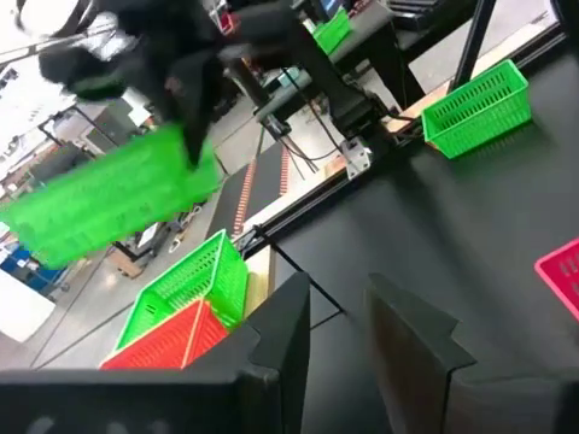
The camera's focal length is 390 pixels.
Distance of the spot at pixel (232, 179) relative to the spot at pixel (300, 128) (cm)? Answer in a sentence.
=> A string stretched from the spot at pixel (300, 128) to the spot at pixel (232, 179) would measure 318 cm.
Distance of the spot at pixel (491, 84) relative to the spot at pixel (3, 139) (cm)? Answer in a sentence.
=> A string stretched from the spot at pixel (3, 139) to the spot at pixel (491, 84) would measure 463 cm.
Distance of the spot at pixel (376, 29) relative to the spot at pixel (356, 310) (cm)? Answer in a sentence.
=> A string stretched from the spot at pixel (356, 310) to the spot at pixel (376, 29) would measure 79 cm.
